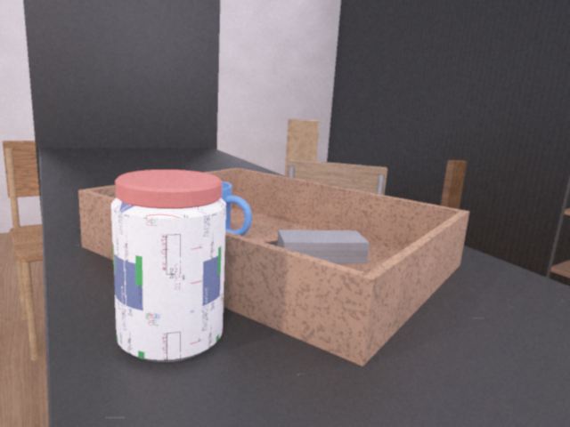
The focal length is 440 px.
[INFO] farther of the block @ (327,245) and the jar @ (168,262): The block.
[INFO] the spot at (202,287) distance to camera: 33.4 centimetres.
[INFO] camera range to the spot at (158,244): 31.1 centimetres.
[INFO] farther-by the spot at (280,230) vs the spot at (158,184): 26.7 centimetres.
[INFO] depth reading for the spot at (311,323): 37.6 centimetres.
